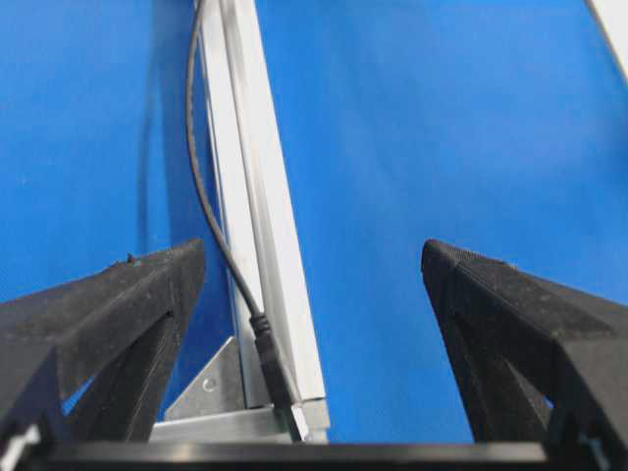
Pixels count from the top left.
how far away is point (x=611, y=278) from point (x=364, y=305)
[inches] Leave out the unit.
5.4

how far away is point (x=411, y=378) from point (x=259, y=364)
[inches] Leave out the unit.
3.1

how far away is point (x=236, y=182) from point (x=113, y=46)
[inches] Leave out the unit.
5.1

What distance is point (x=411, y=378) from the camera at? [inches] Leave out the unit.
10.9

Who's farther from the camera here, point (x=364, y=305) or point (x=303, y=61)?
point (x=303, y=61)

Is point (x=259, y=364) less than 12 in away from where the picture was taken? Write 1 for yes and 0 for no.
1

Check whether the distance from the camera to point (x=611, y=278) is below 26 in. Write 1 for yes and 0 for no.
1

